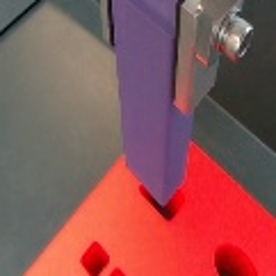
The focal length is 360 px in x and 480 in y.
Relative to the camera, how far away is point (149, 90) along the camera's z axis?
145 mm

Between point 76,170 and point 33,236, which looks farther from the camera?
point 76,170

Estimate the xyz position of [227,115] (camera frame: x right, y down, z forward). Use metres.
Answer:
(0.100, -0.019, 0.400)

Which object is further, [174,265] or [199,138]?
[199,138]

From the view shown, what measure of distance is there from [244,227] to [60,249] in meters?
0.152

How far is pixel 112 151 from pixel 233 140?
13.1 cm

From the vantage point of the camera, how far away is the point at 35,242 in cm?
34.4

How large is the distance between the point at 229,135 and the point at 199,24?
0.292 meters

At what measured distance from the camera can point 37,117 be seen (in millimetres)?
405

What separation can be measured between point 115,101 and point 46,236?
5.39 inches

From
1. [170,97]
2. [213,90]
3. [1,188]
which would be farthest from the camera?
[213,90]

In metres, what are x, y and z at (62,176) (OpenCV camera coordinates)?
(-0.079, 0.030, 0.373)

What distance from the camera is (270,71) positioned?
13.56 inches

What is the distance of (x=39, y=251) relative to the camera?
34.1 cm

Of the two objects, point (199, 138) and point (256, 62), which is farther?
point (199, 138)

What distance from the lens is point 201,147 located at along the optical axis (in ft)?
1.257

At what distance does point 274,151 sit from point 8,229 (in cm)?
28.1

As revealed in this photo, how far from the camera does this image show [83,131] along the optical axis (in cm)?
39.6

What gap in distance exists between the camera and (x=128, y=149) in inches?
7.41

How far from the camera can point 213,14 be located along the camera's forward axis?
4.17 inches

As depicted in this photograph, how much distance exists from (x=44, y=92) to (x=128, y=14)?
1.013 ft

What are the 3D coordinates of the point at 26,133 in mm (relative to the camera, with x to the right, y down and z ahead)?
(-125, -4, 396)

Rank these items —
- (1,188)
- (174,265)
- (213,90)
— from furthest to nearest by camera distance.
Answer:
(213,90) > (1,188) > (174,265)
